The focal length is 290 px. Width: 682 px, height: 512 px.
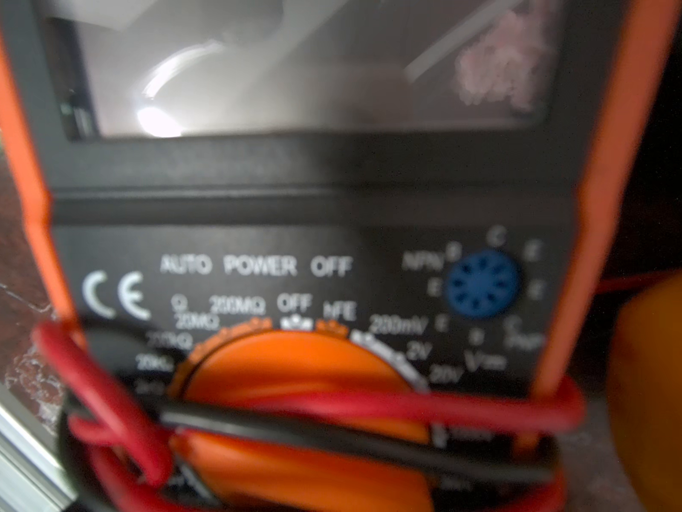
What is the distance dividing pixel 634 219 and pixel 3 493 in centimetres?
24.4

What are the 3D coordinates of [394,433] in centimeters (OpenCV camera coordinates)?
(0.9, 2.9, 5.2)

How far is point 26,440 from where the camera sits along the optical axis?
0.327ft

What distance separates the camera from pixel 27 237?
8.0 cm

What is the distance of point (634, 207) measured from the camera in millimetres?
82

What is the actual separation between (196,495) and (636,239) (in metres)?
0.12

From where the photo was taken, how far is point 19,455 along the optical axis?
102 mm

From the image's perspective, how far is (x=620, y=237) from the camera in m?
0.08

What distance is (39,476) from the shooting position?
0.344 feet

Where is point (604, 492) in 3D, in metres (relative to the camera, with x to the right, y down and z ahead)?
(0.090, 0.076, 0.110)

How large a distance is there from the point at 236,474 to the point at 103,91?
0.07m

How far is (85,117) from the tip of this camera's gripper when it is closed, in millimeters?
94

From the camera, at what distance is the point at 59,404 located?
0.10m

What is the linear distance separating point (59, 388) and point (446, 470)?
13.0 centimetres

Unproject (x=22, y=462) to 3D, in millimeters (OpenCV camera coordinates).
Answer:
(-130, 79, 102)

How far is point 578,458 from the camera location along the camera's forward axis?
0.347 feet

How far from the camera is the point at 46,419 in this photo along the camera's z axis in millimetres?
98

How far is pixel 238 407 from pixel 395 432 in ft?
0.09

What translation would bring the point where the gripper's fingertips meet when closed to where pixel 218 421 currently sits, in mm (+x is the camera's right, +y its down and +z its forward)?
(-10, -26, -49)

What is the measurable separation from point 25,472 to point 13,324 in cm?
6.6
